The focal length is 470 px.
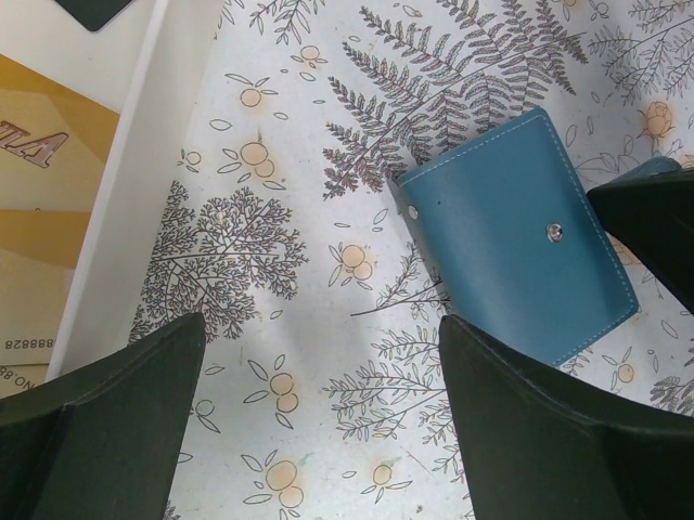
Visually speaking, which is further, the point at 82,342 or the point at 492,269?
the point at 492,269

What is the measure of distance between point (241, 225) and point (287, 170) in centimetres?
3.1

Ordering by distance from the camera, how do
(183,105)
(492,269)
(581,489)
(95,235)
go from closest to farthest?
(581,489) < (95,235) < (183,105) < (492,269)

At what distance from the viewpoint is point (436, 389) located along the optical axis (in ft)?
0.677

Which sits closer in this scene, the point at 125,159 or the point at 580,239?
the point at 125,159

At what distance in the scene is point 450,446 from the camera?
20.6 centimetres

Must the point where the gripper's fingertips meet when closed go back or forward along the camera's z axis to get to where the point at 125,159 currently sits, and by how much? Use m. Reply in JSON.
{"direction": "back", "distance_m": 0.040}

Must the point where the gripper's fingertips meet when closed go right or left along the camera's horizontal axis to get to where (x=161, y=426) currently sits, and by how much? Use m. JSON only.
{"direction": "left", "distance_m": 0.037}

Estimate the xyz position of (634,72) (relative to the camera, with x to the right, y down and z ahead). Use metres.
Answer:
(0.150, -0.099, 0.249)

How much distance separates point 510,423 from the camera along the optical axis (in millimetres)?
94

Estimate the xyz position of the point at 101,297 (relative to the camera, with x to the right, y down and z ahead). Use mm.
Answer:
(-64, 10, 118)

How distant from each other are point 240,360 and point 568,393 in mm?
131

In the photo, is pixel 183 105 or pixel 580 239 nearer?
pixel 183 105

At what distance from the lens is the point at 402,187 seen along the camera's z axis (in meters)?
0.200

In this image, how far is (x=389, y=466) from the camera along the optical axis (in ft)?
0.650

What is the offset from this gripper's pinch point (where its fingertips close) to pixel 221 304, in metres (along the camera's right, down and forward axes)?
(-0.043, -0.002, 0.037)

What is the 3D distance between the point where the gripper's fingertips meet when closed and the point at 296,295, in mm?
47

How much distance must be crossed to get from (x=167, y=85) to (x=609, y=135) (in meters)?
0.215

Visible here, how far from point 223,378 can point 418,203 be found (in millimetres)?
107

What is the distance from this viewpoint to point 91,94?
17.7 cm

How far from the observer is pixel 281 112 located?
19.8cm

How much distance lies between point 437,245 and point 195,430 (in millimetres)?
123

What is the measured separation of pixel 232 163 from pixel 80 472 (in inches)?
5.50

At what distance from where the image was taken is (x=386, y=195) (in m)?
0.207

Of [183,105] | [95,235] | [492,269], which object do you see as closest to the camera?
[95,235]

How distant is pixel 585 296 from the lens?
0.202 m

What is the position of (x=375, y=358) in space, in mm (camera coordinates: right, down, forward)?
(12, 42, 200)
